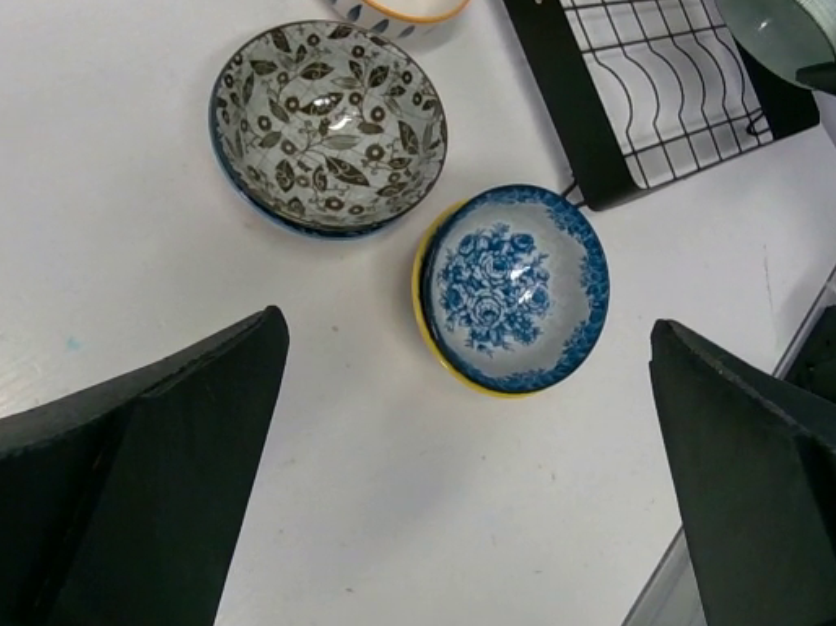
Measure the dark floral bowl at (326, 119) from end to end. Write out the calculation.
Actual span ≈ 11.5 cm
Opposite edges: (262, 34), (393, 218)
Apparent span = √((393 − 262)² + (218 − 34)²) = 226 px
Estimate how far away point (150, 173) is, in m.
0.34
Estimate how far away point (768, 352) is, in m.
0.58
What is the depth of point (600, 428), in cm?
46.0
